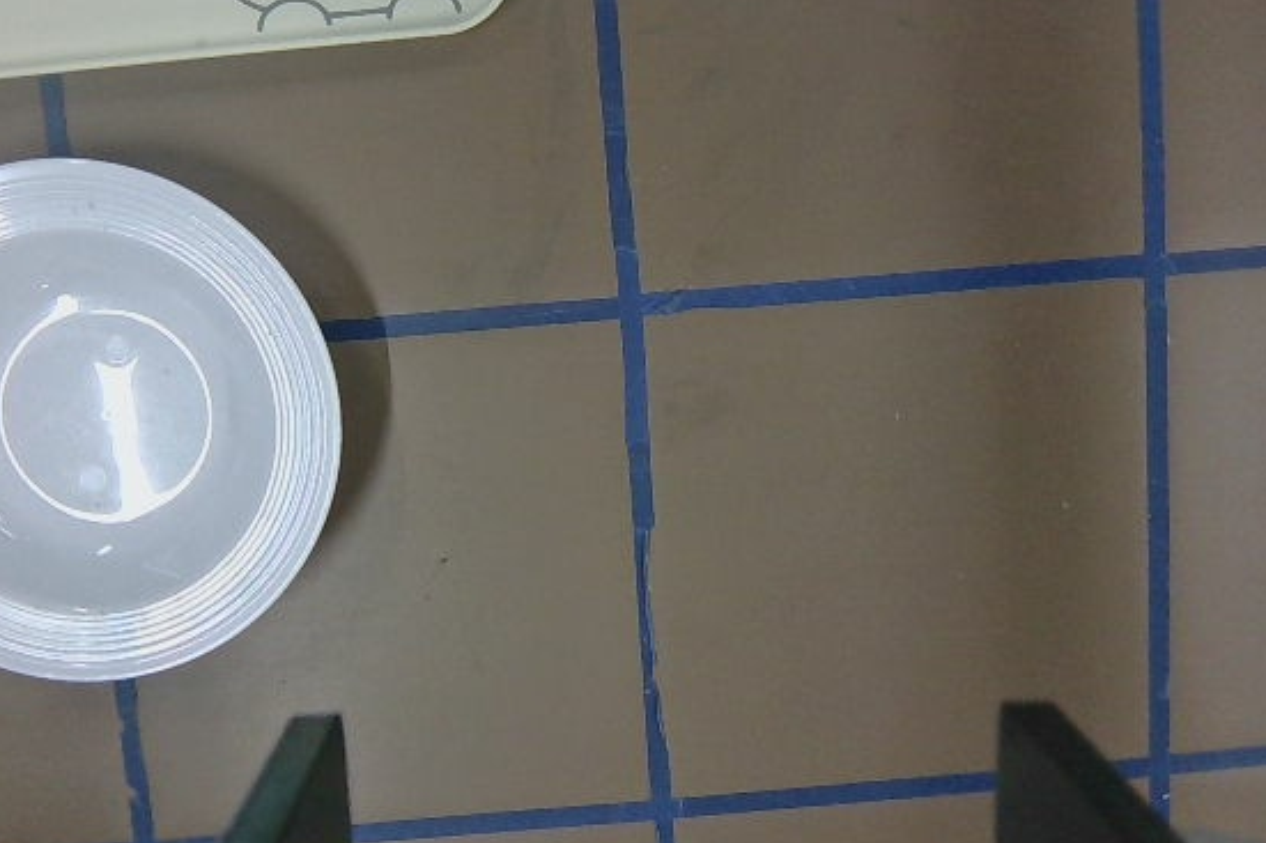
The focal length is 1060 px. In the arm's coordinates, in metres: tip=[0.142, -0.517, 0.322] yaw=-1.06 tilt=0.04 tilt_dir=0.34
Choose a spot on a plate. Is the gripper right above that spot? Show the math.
Plate: at (93, 405)
Spot straight below the gripper: (610, 438)
Gap right in the image ≈ -0.230 m
Gap up in the image ≈ 0.021 m
Image right, in the arm's axes = (cos(yaw), sin(yaw)) = (cos(-1.06), sin(-1.06)) = (0.489, -0.872)
Image up, in the arm's axes = (-sin(yaw), cos(yaw)) = (0.872, 0.489)
Move = gap right × image right + gap up × image up = -0.230 × (0.489, -0.872) + 0.021 × (0.872, 0.489) = (-0.094, 0.211) m
Target = tip + move = (0.142, -0.517) + (-0.094, 0.211) = (0.048, -0.306) m
Length of the move = √((-0.094)² + 0.211²) = 0.231 m
Lined up (within 0.02 m)? 0.231 ≥ 0.02, so no
